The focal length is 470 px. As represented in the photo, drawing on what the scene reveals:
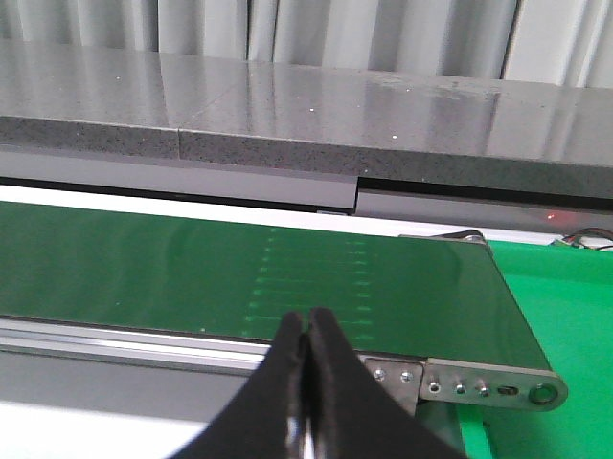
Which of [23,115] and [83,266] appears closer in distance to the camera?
[83,266]

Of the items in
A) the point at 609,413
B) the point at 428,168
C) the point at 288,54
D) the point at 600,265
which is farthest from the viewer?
the point at 288,54

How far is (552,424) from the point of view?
32.3 cm

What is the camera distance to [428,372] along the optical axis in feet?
0.899

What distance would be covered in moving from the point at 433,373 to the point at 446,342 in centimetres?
2.3

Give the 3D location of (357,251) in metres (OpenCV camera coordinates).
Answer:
(0.044, 0.027, 0.379)

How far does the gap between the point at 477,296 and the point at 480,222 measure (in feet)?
0.946

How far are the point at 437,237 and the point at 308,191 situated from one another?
21.9 centimetres

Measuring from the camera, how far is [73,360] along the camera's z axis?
35.0cm

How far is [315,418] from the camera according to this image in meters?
0.092

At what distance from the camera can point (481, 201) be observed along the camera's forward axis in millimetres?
588

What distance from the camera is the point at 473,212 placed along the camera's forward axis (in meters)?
0.593

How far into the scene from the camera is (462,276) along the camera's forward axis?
0.355m

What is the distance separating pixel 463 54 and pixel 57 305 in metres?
1.055

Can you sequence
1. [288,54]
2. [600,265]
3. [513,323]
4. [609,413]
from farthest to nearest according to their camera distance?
[288,54]
[600,265]
[609,413]
[513,323]

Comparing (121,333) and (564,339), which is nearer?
(121,333)

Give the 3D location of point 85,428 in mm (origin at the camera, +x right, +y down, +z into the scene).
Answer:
(-138, 134, 303)

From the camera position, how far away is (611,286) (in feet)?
1.583

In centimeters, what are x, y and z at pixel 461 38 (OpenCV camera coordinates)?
(36.0, -41.0, 108.4)

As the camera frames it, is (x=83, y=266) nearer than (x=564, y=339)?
Yes

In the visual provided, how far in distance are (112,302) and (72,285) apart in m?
0.036

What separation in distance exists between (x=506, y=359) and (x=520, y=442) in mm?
72

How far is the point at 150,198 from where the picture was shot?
62.2 cm
